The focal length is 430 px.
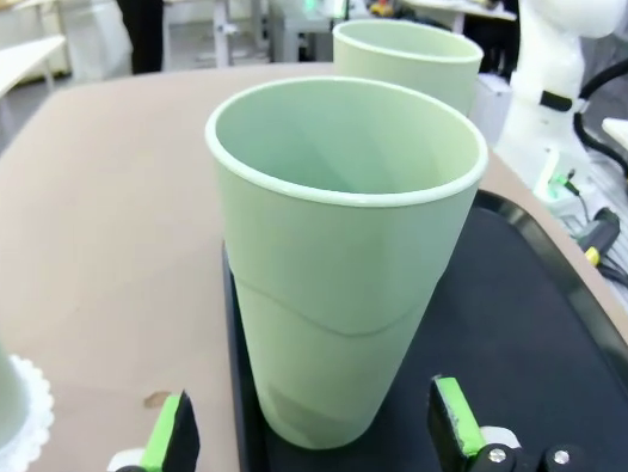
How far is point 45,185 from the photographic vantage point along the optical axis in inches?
15.28

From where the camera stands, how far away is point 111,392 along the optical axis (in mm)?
222

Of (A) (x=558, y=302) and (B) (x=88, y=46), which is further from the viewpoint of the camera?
(B) (x=88, y=46)

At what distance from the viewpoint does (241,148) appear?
15.0 cm

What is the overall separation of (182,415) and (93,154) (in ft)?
1.346

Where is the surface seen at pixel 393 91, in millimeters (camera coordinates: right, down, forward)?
(31, -55, 159)

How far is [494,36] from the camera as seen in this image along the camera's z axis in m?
2.110

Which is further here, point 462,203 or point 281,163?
point 281,163

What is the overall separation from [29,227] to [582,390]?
454 millimetres

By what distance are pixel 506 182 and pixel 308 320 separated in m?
0.367

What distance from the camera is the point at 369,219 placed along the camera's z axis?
0.101 meters

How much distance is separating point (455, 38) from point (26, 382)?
34.2cm

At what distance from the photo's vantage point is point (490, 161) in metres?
0.455

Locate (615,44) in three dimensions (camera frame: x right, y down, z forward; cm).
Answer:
(252.5, -159.6, 275.3)

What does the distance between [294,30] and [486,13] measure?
3.061 ft

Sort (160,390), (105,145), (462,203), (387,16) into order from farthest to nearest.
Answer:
(387,16), (105,145), (160,390), (462,203)

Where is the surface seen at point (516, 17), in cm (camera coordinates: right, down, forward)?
(103.0, -109.9, 184.4)

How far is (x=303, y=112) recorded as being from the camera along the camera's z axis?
0.542 ft

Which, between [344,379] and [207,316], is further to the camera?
[207,316]

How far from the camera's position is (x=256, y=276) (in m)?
0.127

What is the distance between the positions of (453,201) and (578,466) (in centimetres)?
7.4

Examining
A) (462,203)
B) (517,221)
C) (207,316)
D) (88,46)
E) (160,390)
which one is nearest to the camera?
(462,203)

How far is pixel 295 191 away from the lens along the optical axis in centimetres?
9.9
